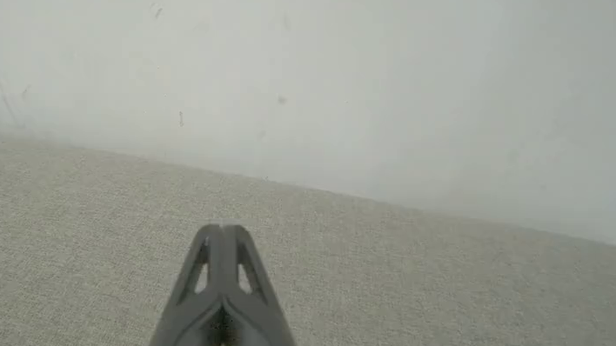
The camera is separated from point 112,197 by 0.353 metres.
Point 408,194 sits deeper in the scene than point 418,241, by 0.186 metres.
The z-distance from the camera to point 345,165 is 0.566 metres.
